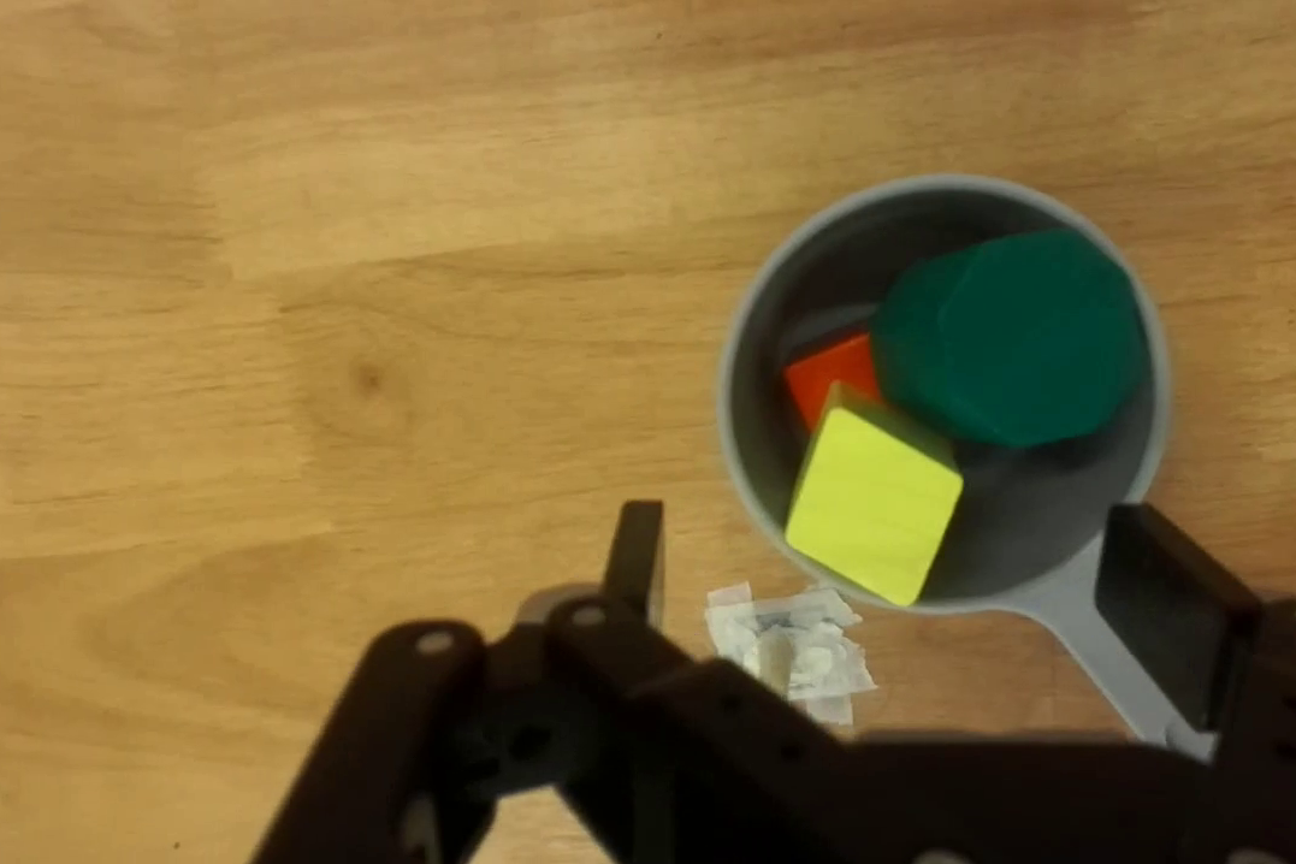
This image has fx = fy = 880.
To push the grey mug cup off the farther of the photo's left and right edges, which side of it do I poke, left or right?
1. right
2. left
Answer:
1
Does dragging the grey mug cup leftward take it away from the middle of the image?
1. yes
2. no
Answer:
2
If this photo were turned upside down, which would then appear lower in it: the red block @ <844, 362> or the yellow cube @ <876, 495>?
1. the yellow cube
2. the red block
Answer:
2
